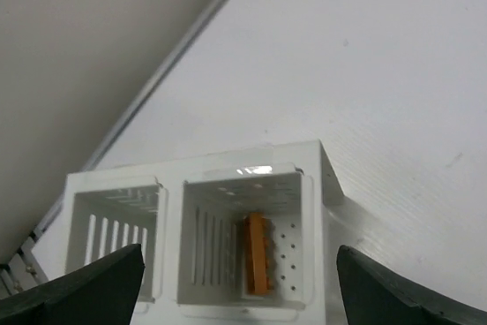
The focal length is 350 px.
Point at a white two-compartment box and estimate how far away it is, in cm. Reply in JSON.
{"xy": [184, 207], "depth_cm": 21.4}
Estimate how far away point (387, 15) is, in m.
0.329
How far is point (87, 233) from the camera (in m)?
0.256
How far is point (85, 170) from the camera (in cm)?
45.9
